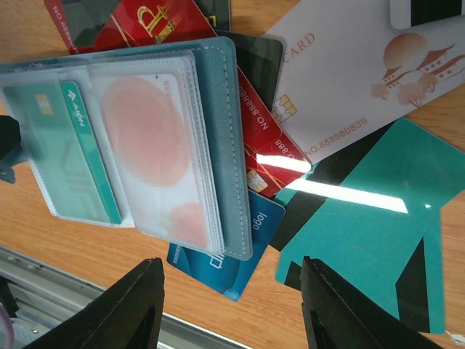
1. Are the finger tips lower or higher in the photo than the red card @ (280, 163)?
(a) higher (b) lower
b
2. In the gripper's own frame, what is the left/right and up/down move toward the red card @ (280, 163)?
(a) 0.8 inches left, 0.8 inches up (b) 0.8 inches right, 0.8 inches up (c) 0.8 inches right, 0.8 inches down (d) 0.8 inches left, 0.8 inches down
b
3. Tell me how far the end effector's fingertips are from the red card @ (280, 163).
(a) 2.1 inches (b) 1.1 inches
a
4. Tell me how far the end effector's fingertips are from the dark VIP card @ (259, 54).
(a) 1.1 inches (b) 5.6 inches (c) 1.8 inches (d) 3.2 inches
d
